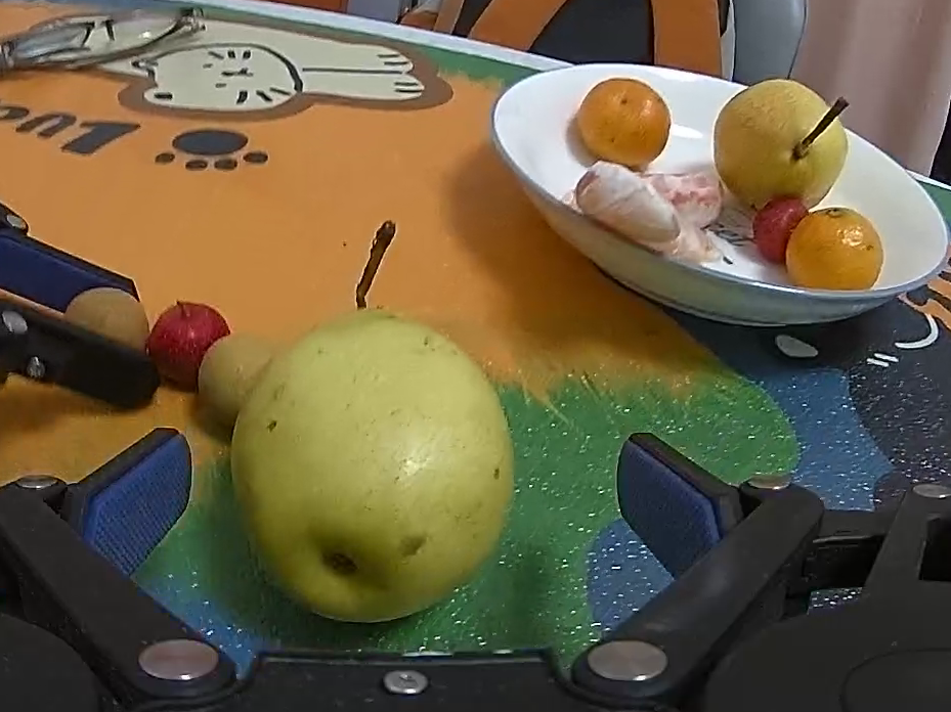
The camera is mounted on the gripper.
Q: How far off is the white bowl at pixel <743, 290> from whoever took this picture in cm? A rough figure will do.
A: ~22 cm
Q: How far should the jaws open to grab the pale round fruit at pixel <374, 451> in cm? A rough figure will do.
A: ~6 cm
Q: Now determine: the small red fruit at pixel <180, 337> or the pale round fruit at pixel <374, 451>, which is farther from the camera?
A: the small red fruit
